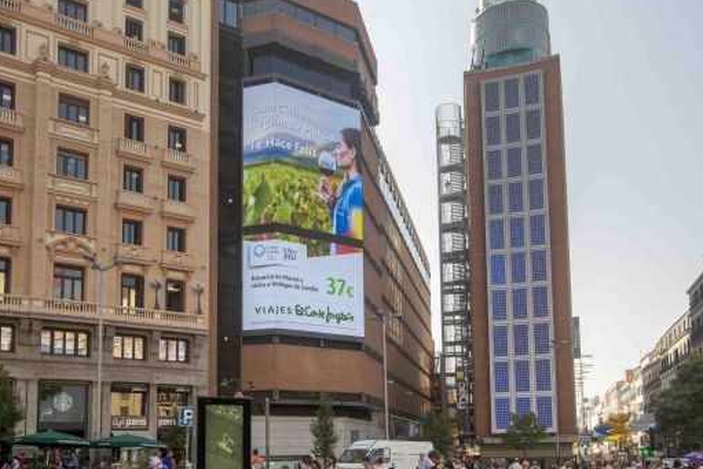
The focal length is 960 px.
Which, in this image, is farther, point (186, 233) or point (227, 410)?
point (186, 233)

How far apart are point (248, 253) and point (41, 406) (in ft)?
61.8

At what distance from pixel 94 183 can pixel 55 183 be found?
2448mm

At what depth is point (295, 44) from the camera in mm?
70384

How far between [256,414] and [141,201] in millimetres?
16870

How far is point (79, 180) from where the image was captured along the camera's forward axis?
56.7 metres

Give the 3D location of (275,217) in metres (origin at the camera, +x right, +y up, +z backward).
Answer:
(-5.28, 1.15, -67.14)

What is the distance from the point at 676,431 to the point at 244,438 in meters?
54.6

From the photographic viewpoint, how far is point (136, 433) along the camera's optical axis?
5687cm

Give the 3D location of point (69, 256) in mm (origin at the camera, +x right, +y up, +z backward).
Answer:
(-16269, -1270, -55535)

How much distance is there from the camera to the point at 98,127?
191ft

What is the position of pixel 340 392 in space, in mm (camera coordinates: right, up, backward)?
(-791, -11345, -69002)

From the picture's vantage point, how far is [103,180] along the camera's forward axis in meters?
57.8

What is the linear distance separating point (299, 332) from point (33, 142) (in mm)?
22307

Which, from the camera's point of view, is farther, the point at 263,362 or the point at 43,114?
the point at 263,362

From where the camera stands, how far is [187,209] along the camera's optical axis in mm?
61929

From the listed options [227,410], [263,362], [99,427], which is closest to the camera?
[227,410]

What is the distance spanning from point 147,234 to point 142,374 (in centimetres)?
868

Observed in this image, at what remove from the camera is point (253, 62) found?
70.3 meters

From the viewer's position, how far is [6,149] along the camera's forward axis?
178 ft

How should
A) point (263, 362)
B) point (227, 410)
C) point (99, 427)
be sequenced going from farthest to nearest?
point (263, 362) → point (99, 427) → point (227, 410)

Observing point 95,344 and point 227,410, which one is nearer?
point 227,410

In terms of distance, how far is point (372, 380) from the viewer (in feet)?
250
